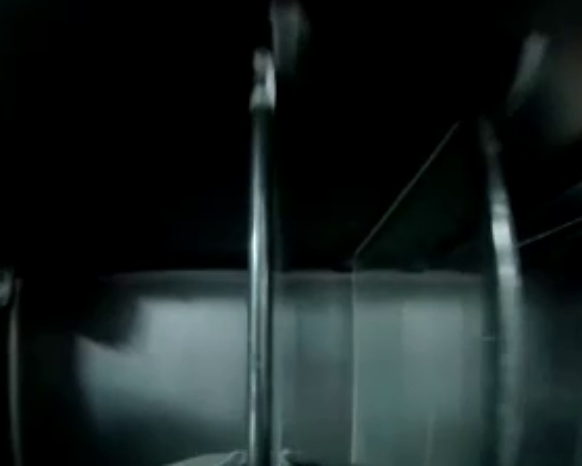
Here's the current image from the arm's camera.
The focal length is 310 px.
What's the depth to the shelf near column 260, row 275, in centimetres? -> 9.1 centimeters.
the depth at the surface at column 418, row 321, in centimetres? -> Close to 27.6 centimeters.
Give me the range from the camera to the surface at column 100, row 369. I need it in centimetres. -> Close to 25.9 centimeters.
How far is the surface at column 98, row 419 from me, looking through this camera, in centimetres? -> Looks like 24.6 centimeters.
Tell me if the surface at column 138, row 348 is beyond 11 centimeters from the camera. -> Yes
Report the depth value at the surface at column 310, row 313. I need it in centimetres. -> Approximately 28.6 centimeters.
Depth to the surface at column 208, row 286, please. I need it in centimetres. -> Estimated at 28.1 centimeters.
